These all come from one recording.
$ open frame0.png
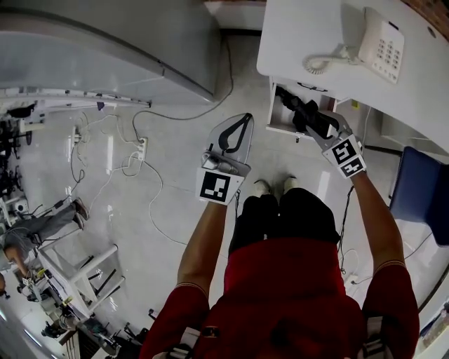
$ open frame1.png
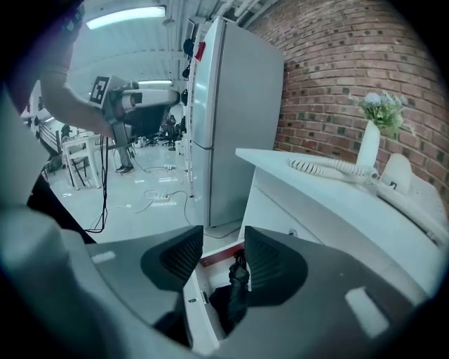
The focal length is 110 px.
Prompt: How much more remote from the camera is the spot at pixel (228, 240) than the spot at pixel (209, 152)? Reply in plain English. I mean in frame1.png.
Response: 19.3 cm farther.

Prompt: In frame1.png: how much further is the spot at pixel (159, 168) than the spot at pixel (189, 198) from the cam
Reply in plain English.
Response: Roughly 71.5 cm farther from the camera.

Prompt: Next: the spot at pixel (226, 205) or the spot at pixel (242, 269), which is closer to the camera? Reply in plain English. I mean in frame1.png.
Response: The spot at pixel (242, 269) is nearer the lens.

